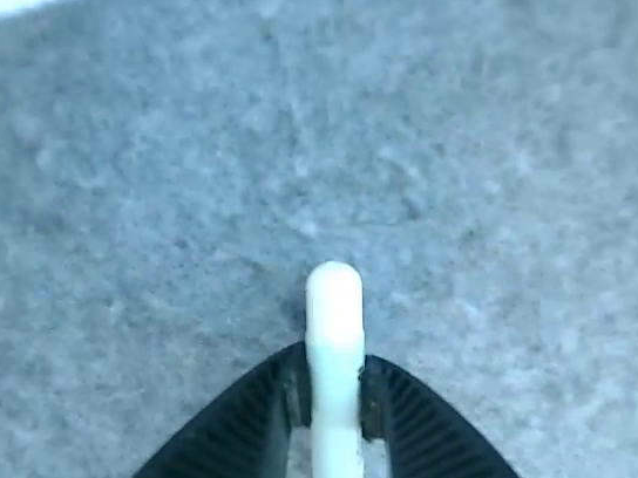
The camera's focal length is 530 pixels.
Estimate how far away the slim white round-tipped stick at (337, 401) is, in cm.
12.4
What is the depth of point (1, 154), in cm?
12.2
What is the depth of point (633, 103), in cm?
11.9
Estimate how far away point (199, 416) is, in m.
0.101
